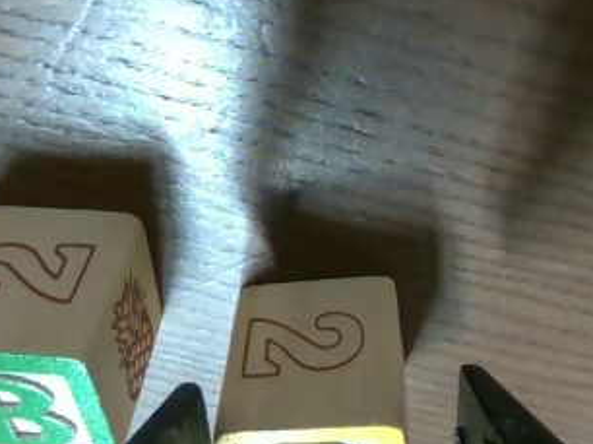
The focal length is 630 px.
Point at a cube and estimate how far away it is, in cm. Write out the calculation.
Pixel: (312, 392)
Endpoints: (219, 405), (403, 395)
Size in the image = sqrt((403 - 219)^2 + (405 - 395)^2) = 184 px
Real size ≈ 2.7 cm
Depth = focal length * real size / size in the image = 630 * 2.7 / 184 = 9.2 cm
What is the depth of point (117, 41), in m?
0.087
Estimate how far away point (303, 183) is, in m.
0.102
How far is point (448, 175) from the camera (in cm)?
9.9
